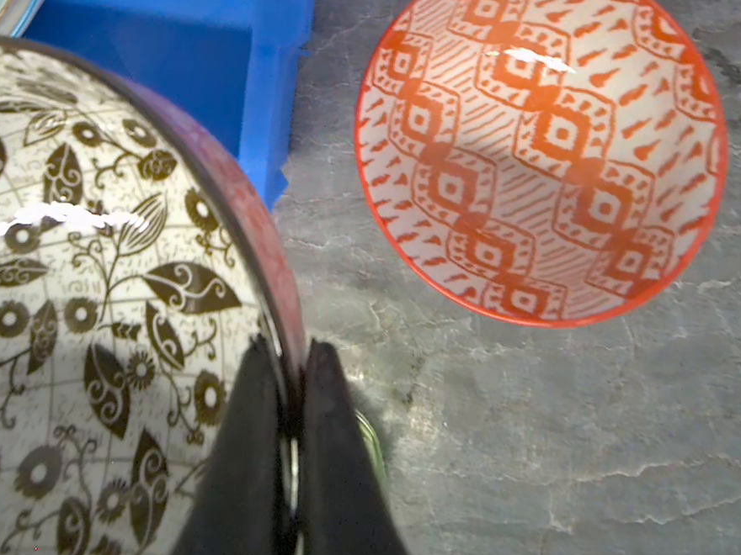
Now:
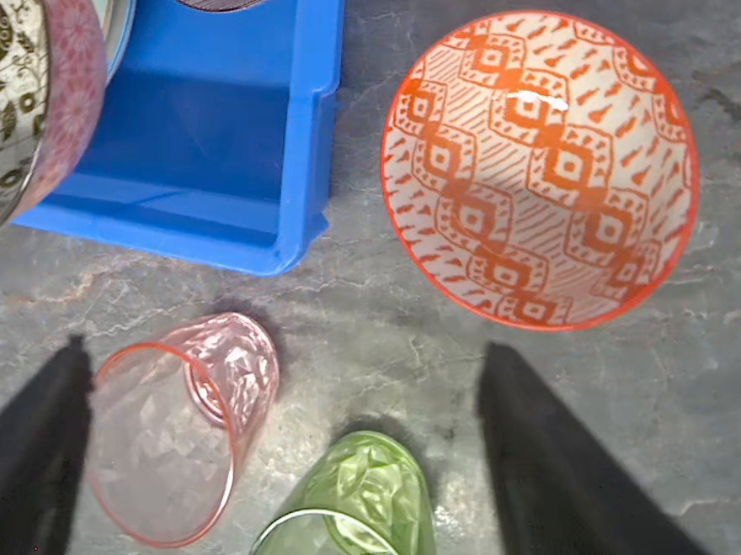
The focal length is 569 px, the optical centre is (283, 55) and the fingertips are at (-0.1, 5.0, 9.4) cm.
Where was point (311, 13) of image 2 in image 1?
out of view
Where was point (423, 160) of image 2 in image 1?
[401, 122]
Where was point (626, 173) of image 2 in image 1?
[628, 145]
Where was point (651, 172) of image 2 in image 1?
[660, 148]
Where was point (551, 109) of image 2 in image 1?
[546, 69]
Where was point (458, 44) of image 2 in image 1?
out of view
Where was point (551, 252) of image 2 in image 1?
[537, 228]
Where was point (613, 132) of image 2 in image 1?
[616, 99]
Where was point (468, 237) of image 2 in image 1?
[447, 209]
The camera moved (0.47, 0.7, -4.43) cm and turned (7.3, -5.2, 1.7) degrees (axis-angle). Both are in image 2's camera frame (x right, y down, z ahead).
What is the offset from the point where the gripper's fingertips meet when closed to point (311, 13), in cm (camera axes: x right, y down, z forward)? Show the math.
In image 1: out of view, so can't triangulate
Estimated depth ≈ 25.7 cm
Right of the camera = (x - centre x) * depth / focal length = (311 - 283) * 25.7 / 569 = 1.3 cm
Down from the camera = (y - centre y) * depth / focal length = (13 - 55) * 25.7 / 569 = -1.9 cm
From the fingertips = (right, down, depth) - fingertips = (1.3, -1.9, 25.7) - (-0.1, 5.0, 9.4) = (1.4, -6.9, 16.3) cm
Is that point where the fingertips would close? no
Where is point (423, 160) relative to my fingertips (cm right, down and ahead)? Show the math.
In image 1: (401, 122)
Lens distortion: small
Corrected for the turn = (401, 122) rotated by (-7.3, 5.2, -1.7) degrees = (463, 195)
Shift in x = 463 - 423 = 40 px
Pixels from centre = 463 - 283 = 180 px
Depth = (focal length * move right - pixels from centre * move ahead) / shift = (569 * 0.47 - 180 * (-4.43)) / 40 = (267.43 - (-797.4)) / 40 = 1064.83 / 40 = 26.6 cm
Right of the camera ≈ 6.5 cm
Down from the camera ≈ 4.6 cm
From the fingertips = (right, down, depth) - fingertips = (6.5, 4.6, 26.6) - (-0.1, 5.0, 9.4) = (6.6, -0.4, 17.2) cm
Is that point where the fingertips would close? no
